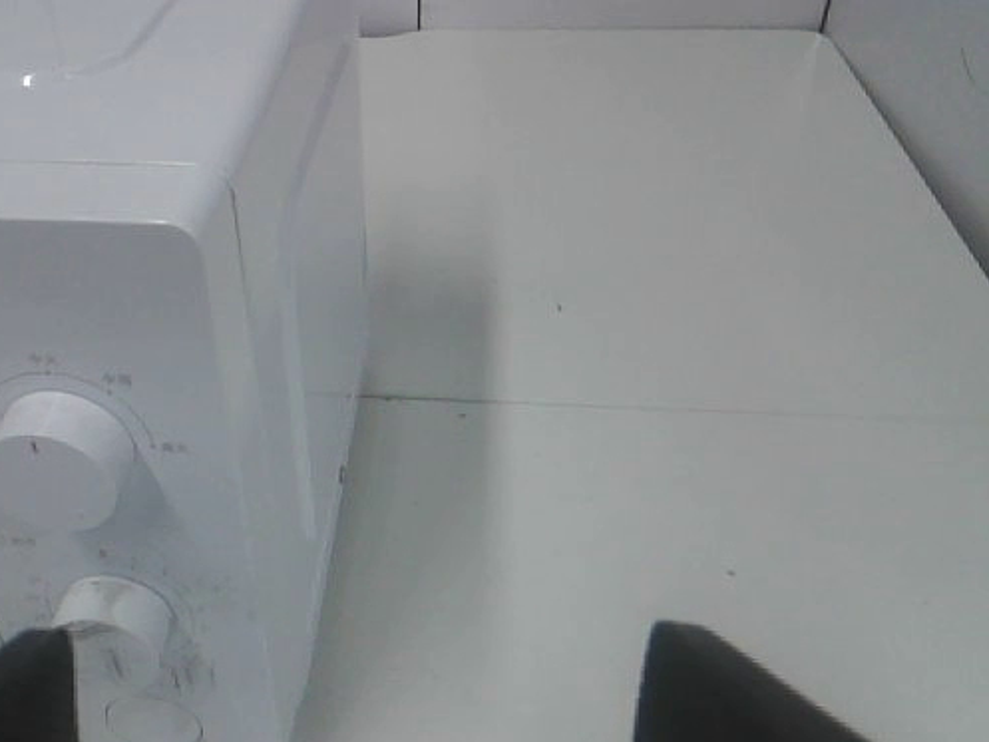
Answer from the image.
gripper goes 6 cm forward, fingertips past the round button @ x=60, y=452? no
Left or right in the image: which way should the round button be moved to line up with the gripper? right
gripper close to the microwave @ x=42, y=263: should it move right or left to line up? left
